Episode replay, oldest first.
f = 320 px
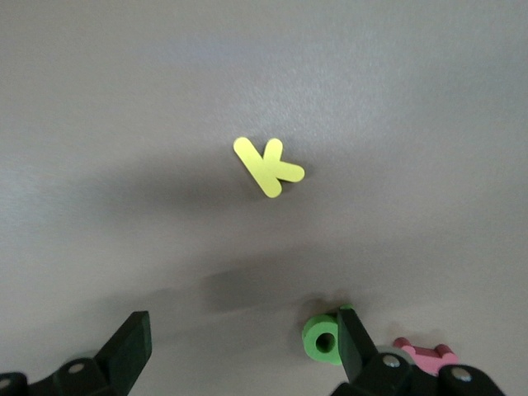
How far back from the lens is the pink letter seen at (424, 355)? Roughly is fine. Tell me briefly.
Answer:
The pink letter seen at (424, 355) sits about 170 millimetres away.
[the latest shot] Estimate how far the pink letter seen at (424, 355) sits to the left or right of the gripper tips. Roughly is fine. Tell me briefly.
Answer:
Something like 96 millimetres right.
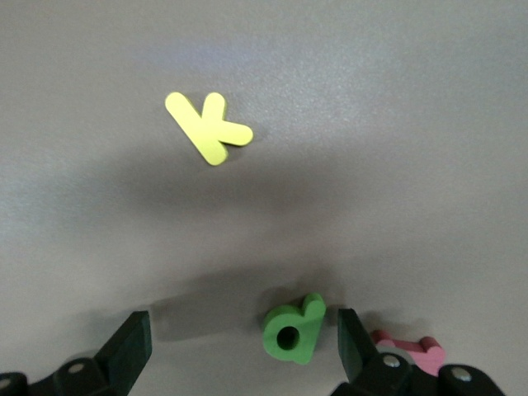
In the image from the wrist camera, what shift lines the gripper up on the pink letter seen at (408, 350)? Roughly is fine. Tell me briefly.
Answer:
The offset is 75 millimetres right and 7 millimetres down.
